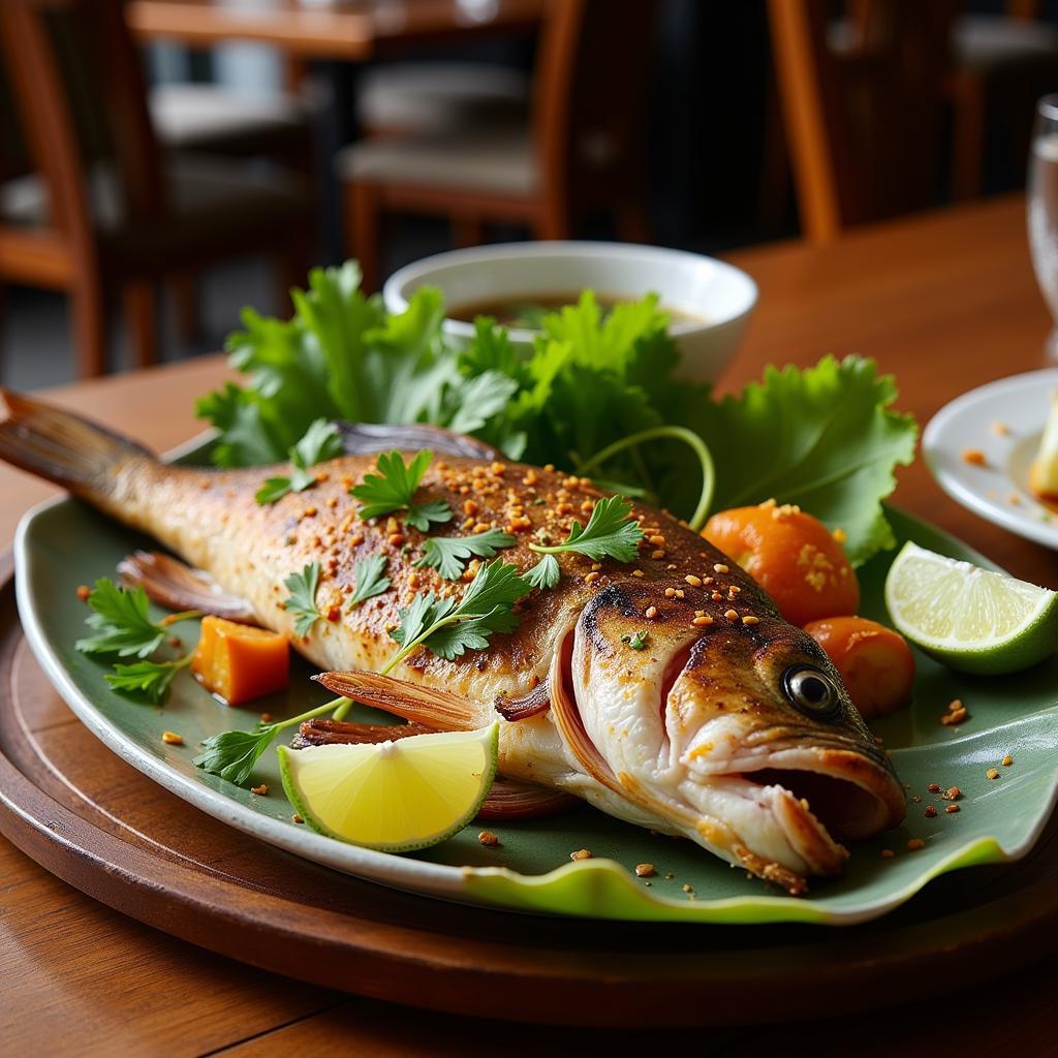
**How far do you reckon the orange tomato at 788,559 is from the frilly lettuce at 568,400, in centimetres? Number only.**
10.6

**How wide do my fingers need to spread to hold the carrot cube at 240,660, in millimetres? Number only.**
27

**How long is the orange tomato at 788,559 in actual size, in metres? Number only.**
0.047

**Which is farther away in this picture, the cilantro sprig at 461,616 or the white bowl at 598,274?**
white bowl

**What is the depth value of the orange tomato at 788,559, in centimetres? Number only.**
58.4

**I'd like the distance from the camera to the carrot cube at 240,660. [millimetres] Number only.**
574

